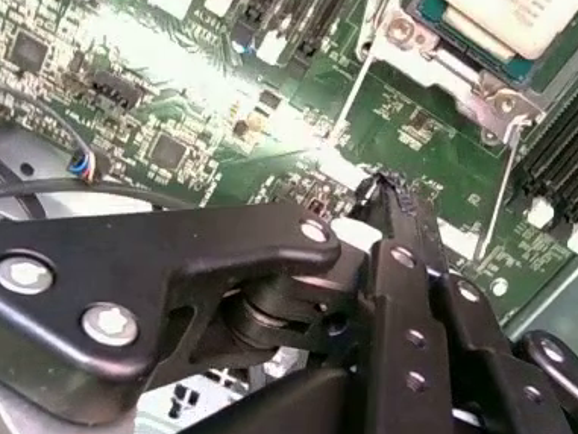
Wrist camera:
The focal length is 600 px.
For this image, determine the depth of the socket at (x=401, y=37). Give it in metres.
0.207m

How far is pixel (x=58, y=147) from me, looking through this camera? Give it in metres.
0.248m

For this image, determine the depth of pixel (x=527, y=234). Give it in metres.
0.241m

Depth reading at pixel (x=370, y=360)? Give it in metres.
0.085m

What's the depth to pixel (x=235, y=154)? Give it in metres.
0.240m

